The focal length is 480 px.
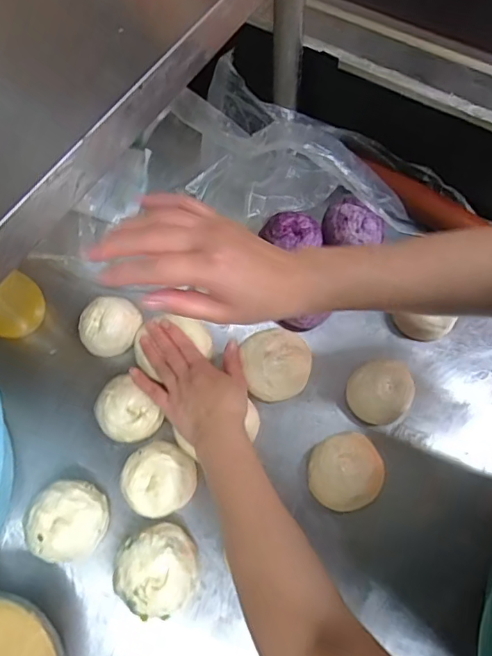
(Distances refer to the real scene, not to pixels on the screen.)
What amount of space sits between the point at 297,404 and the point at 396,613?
0.234 m

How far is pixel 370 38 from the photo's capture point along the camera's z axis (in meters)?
0.715

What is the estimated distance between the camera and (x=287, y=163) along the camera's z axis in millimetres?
630

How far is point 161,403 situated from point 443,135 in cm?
47.1

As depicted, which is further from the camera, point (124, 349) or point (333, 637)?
point (124, 349)

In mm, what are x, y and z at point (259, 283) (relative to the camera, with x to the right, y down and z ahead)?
(10, -31, 334)

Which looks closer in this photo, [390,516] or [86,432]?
[390,516]

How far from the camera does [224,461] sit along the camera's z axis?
42.8 cm

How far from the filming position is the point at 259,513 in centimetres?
40.3

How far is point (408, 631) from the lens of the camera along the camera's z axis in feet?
1.564

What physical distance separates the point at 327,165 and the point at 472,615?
1.722ft

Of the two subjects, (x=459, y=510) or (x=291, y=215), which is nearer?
(x=459, y=510)

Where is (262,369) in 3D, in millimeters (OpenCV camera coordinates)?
(19, 48, 551)

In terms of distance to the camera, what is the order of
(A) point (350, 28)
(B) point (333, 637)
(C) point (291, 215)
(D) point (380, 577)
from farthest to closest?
(A) point (350, 28), (C) point (291, 215), (D) point (380, 577), (B) point (333, 637)

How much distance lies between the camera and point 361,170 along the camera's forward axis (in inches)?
24.23

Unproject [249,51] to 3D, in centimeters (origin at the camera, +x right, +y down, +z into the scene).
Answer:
(0.5, -38.0, 65.3)

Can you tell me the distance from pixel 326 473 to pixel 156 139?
57.8 cm

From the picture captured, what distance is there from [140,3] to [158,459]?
1.560ft

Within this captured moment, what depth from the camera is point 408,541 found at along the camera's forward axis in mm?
512

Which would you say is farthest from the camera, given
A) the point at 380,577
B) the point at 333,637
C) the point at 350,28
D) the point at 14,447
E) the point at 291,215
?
the point at 350,28

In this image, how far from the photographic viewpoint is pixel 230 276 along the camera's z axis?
0.317m

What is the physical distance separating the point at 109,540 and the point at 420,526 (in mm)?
345

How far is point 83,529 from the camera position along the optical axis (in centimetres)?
48.4
